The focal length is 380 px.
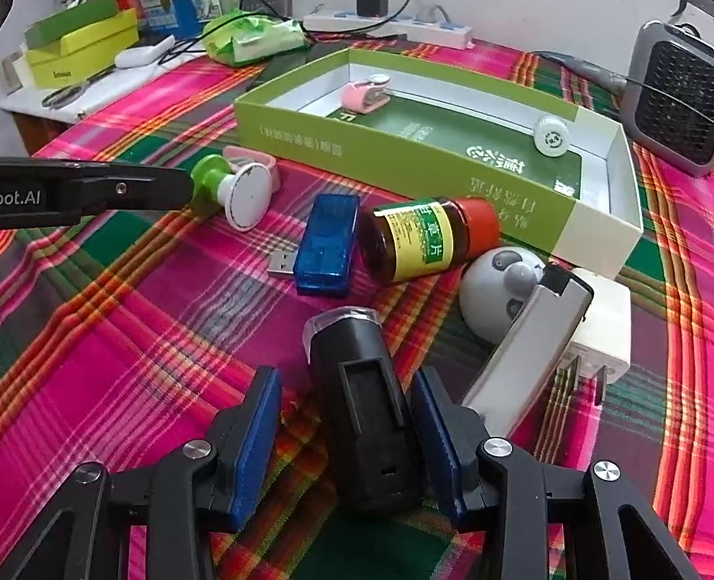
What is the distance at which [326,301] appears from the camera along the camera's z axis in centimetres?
15.3

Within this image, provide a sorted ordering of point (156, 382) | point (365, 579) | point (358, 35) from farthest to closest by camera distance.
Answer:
point (358, 35) > point (156, 382) > point (365, 579)

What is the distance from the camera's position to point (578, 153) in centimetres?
24.0

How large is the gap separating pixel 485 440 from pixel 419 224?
0.279 ft

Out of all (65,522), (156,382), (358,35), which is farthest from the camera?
(358,35)

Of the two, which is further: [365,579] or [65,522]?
[365,579]

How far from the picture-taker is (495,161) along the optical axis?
0.223 meters

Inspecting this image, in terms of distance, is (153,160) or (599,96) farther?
(599,96)

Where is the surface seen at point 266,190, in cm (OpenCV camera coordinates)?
(-4.4, -4.8, 17.6)

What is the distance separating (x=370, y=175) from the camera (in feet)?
0.646

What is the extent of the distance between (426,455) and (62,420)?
13.8 cm

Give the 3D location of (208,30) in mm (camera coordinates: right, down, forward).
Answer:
(-185, -328, 368)

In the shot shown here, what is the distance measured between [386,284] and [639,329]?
0.410ft

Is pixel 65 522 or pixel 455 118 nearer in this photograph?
pixel 65 522

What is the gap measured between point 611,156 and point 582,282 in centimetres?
17.9

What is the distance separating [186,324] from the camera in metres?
0.144

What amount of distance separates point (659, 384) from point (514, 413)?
8.6 cm

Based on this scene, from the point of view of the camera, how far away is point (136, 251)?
0.565 ft

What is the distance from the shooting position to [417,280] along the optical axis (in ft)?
0.528

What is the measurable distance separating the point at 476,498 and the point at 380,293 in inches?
3.92

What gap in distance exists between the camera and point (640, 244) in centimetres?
18.0

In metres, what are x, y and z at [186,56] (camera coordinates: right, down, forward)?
(-0.241, -0.334, 0.425)

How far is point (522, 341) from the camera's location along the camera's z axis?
11.6 cm
